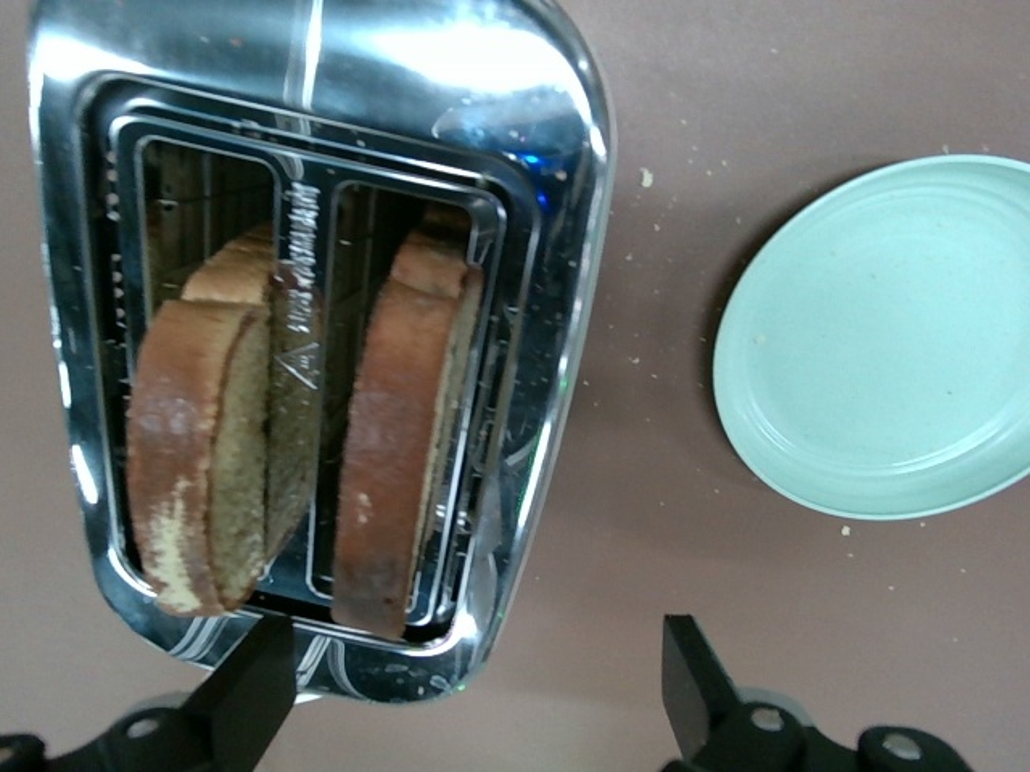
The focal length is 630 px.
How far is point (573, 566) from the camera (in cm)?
42.7
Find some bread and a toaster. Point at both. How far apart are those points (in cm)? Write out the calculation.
Bread: pixel (409, 385), depth ~ 14.0 cm
Toaster: pixel (195, 121), depth ~ 15.3 cm
Offset across the image ~ 8.6 cm
Depth offset = 15.3 - 14.0 = 1.3 cm
Total distance = sqrt(offset across the image**2 + depth offset**2) = sqrt(8.6**2 + 1.3**2) = 8.7 cm
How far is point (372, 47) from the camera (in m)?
0.141
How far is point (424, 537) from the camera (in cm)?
18.0
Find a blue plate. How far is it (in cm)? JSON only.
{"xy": [874, 341], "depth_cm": 33.8}
